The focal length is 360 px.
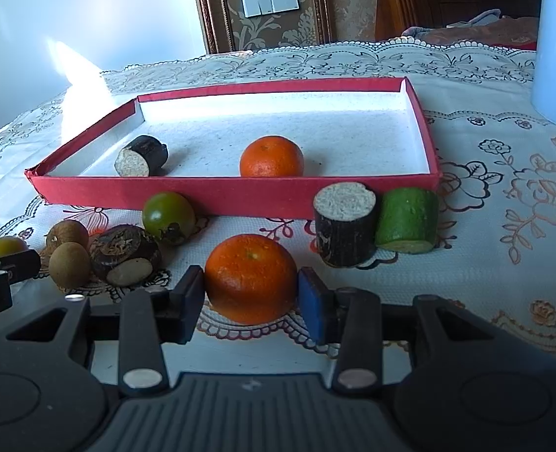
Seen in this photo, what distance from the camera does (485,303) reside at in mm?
157

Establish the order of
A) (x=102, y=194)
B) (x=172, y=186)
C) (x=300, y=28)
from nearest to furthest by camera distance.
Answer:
(x=172, y=186)
(x=102, y=194)
(x=300, y=28)

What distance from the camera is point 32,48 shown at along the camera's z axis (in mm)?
729

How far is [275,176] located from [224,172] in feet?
0.236

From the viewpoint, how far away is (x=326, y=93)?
354 millimetres

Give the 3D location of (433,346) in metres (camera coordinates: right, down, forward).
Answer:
(0.032, 0.025, 0.067)

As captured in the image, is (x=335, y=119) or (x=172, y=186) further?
(x=335, y=119)

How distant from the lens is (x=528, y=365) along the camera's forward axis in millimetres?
56

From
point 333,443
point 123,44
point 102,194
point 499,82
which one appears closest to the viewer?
point 333,443

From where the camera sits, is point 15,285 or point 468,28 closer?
point 15,285

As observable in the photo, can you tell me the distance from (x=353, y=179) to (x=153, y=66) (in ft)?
2.214

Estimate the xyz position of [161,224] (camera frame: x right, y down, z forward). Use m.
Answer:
(-0.069, 0.000, 0.211)

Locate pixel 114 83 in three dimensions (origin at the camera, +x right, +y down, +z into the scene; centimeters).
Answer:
(-33.0, -28.4, 64.6)

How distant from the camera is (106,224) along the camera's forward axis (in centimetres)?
25.4

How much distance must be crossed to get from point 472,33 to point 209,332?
1.260 m

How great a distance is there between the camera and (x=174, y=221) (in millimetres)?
213

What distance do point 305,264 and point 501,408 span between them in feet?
0.511

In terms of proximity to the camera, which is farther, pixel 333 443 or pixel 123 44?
pixel 123 44

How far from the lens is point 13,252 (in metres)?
0.195

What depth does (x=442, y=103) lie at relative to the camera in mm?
350

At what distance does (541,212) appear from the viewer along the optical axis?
0.648 ft

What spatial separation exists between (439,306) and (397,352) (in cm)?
5.9

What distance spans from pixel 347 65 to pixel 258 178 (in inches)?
15.51
